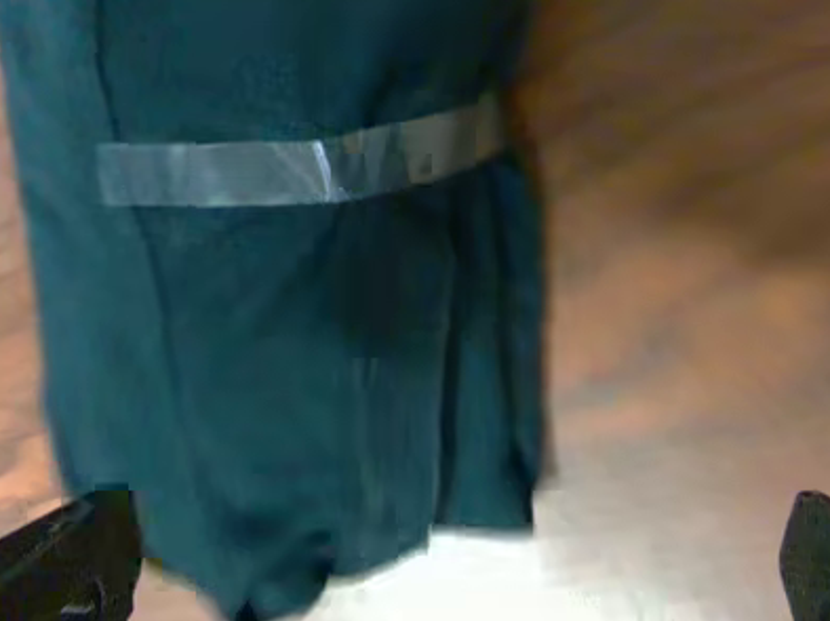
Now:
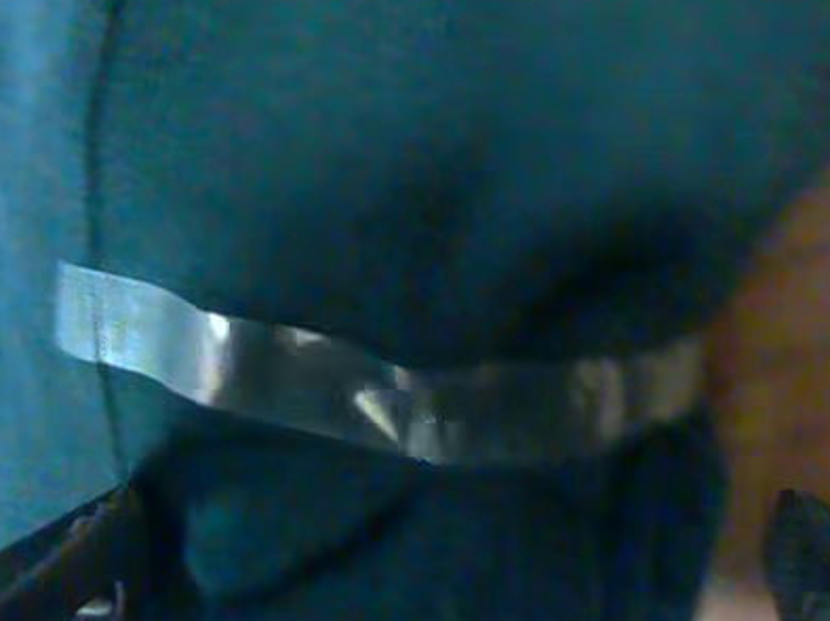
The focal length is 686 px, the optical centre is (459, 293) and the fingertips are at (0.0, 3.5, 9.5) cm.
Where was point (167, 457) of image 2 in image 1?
[183, 259]
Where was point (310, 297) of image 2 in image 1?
[250, 119]
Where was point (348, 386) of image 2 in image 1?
[285, 167]
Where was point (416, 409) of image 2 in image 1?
[328, 169]
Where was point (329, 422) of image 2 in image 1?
[279, 194]
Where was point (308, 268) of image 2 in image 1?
[244, 102]
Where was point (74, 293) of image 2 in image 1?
[109, 164]
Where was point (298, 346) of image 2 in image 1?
[250, 151]
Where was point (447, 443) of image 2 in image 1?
[349, 185]
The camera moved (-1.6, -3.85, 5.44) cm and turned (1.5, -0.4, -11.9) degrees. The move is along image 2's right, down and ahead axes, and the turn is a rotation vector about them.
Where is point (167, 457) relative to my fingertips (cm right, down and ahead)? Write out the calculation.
In image 1: (183, 259)
Lens distortion: small
Without the rotation = (183, 259) rotated by (-1.5, 0.4, 11.9) degrees = (200, 222)
Parallax in y = 222 - 457 = -235 px
Pixels from centre = 222 - 293 = -71 px
Depth = (focal length * move down - pixels from centre * move ahead) / parallax = (686 * (-3.85) - (-71) * 5.44) / (-235) = (-2641.1 - (-386.24)) / (-235) = -2254.86 / (-235) = 9.6 cm
Right of the camera = (x - centre x) * depth / focal length = (167 - 459) * 9.6 / 686 = -4.1 cm
Down from the camera = (y - centre y) * depth / focal length = (457 - 293) * 9.6 / 686 = 2.3 cm
Offset = (right, down, depth) - fingertips = (-4.1, 2.3, 9.6) - (0.0, 3.5, 9.5) = (-4.1, -1.2, 0.1) cm
Would the fingertips close on that exact spot? maybe
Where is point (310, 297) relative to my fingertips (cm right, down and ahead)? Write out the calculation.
In image 1: (250, 119)
Lens distortion: small
Without the rotation = (250, 119) rotated by (-1.5, 0.4, 11.9) degrees = (295, 100)
Parallax in y = 100 - 297 = -197 px
Pixels from centre = 100 - 293 = -193 px
Depth = (focal length * move down - pixels from centre * move ahead) / parallax = (686 * (-3.85) - (-193) * 5.44) / (-197) = (-2641.1 - (-1049.92)) / (-197) = -1591.18 / (-197) = 8.1 cm
Right of the camera = (x - centre x) * depth / focal length = (310 - 459) * 8.1 / 686 = -1.8 cm
Down from the camera = (y - centre y) * depth / focal length = (297 - 293) * 8.1 / 686 = 0.0 cm
Offset = (right, down, depth) - fingertips = (-1.8, 0.0, 8.1) - (0.0, 3.5, 9.5) = (-1.8, -3.5, -1.4) cm
Would the fingertips close on that exact spot? no
